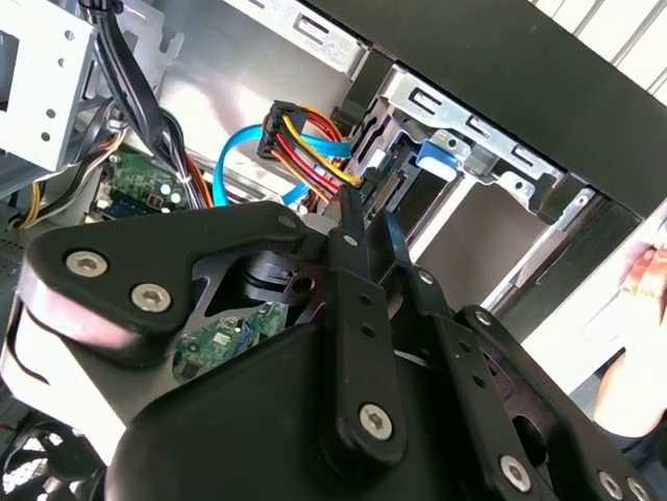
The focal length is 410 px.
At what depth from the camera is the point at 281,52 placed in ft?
0.964

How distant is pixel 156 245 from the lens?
80 mm

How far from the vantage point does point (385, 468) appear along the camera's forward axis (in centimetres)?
6.0

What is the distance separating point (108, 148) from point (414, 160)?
22.9cm

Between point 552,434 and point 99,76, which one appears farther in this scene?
point 99,76

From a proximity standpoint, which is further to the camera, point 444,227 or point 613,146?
point 444,227

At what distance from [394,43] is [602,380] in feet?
1.751

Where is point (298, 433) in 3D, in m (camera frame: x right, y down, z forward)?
(-0.005, 0.029, 0.065)

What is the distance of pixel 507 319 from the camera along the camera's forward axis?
18.9 centimetres

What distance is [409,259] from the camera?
13.1 centimetres

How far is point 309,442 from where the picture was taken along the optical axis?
0.211ft

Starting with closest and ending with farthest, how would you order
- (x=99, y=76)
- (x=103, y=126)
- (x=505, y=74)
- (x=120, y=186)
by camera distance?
1. (x=505, y=74)
2. (x=99, y=76)
3. (x=103, y=126)
4. (x=120, y=186)

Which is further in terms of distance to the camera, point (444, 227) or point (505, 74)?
point (444, 227)

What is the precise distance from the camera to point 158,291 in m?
0.071

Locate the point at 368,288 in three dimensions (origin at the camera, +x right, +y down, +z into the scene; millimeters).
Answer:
(8, 9, 96)

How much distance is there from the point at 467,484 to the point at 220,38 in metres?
0.307

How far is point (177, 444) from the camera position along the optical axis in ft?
0.182

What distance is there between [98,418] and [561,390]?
0.100 metres

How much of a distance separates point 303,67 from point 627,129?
21.6 centimetres

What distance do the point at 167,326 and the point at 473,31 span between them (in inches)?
5.19

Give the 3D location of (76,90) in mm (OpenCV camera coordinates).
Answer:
(-96, -59, 153)

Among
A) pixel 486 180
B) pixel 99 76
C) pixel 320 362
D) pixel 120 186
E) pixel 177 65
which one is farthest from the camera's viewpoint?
pixel 120 186

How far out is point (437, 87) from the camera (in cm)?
14.7
